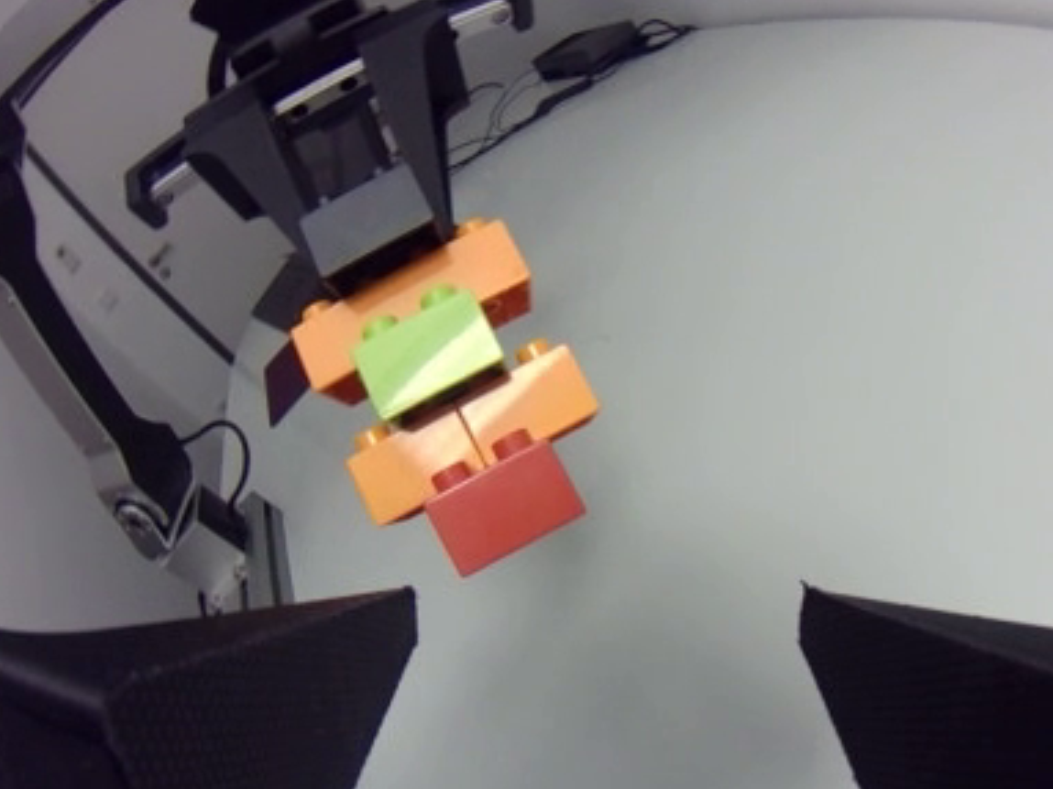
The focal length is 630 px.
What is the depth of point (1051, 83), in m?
0.359
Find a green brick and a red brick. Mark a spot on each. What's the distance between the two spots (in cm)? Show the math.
Green brick: at (430, 347), depth ~ 13.4 cm
Red brick: at (504, 509), depth ~ 13.4 cm
Difference across the image ~ 4.0 cm
Depth difference = 13.4 - 13.4 = 0.0 cm
Total distance = sqrt(difference across the image**2 + depth difference**2) = sqrt(4.0**2 + 0.0**2) = 4.0 cm
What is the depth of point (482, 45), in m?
1.554
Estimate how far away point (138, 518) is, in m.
0.373
